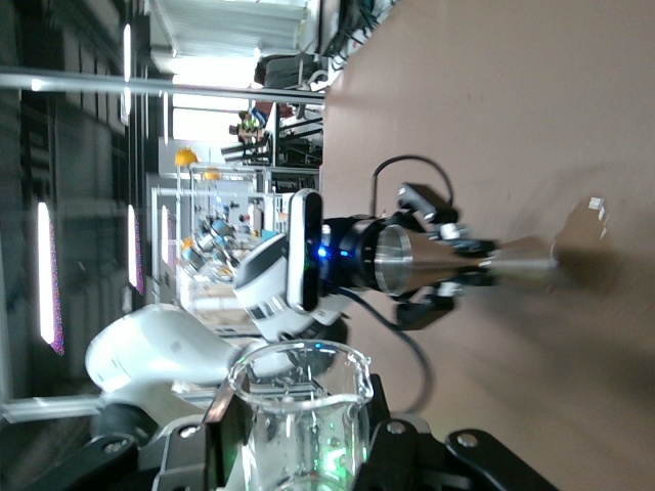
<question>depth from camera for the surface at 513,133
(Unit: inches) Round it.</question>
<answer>18 inches</answer>
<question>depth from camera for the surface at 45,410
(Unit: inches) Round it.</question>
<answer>56 inches</answer>
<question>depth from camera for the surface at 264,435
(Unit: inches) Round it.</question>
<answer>5 inches</answer>
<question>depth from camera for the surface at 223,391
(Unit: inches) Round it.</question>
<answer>6 inches</answer>
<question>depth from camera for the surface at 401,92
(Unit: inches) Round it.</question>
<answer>31 inches</answer>
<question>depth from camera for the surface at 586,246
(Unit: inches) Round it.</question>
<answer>14 inches</answer>
